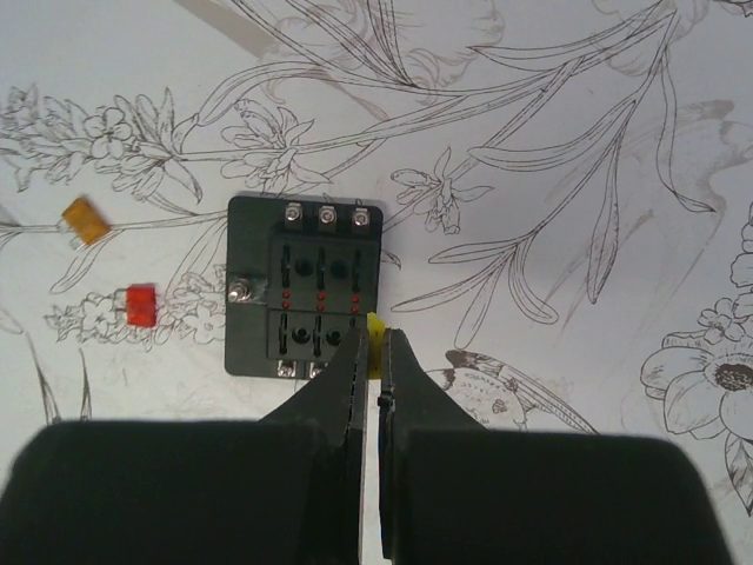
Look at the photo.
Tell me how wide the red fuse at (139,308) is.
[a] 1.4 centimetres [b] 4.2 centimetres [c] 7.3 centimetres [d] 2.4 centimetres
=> a
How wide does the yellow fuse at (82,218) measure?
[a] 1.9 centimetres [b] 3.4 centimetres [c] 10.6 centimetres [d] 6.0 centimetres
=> a
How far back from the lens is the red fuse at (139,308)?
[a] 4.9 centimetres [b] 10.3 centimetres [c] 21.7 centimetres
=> c
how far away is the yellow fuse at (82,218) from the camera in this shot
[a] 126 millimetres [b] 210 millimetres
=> b
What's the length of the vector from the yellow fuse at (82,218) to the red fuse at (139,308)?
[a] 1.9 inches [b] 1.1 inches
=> a
